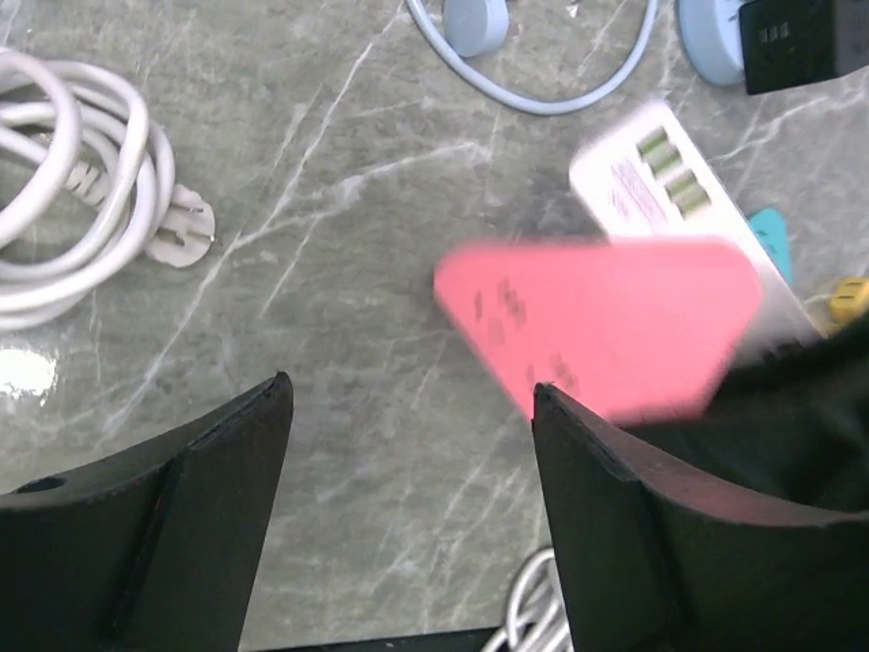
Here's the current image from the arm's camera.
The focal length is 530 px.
Operator: To widen the gripper's gap from the white socket strip at (659, 170), is a move to the left or to the right needed?
Robot: left
Operator: The plug at (182, 228) stays put; if you carried the white socket strip at (659, 170) there, would you move it right or left across the image?
Robot: left
Operator: gripper goes 0.066 meters forward, fingertips short of the plug at (182, 228)? True or false?
Robot: true
